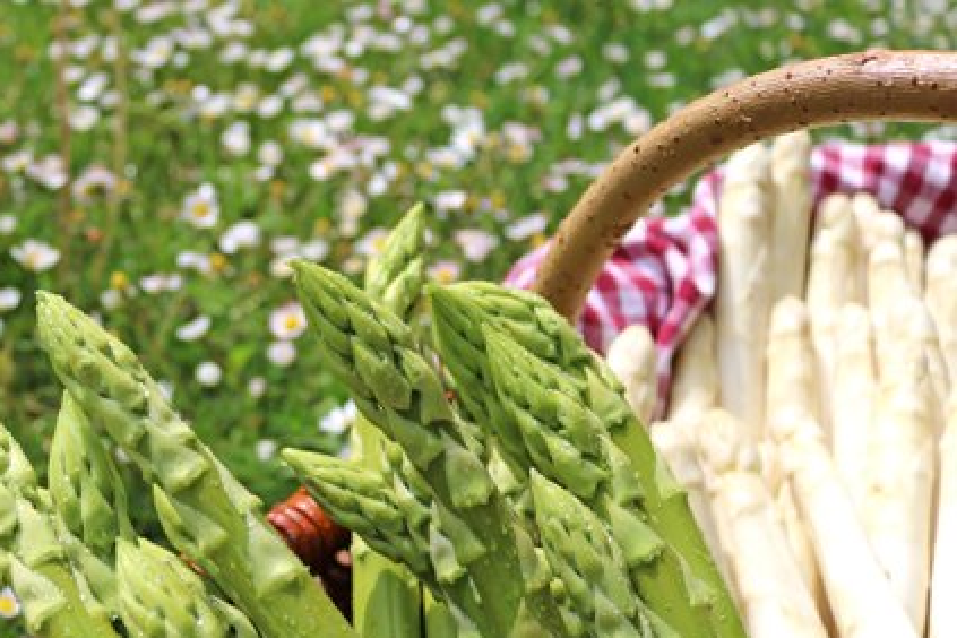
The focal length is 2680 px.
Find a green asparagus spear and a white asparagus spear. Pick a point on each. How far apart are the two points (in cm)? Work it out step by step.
Green asparagus spear: pixel (374, 571), depth ≈ 79.3 cm
White asparagus spear: pixel (903, 458), depth ≈ 88.0 cm
Difference across the image ≈ 17.8 cm
Depth difference = 88.0 − 79.3 = 8.7 cm
Total distance = √(difference across the image² + depth difference²) = √(17.8² + 8.7²) = 19.8 cm
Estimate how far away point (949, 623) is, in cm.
82.5
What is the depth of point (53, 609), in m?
0.700
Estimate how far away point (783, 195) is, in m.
1.007
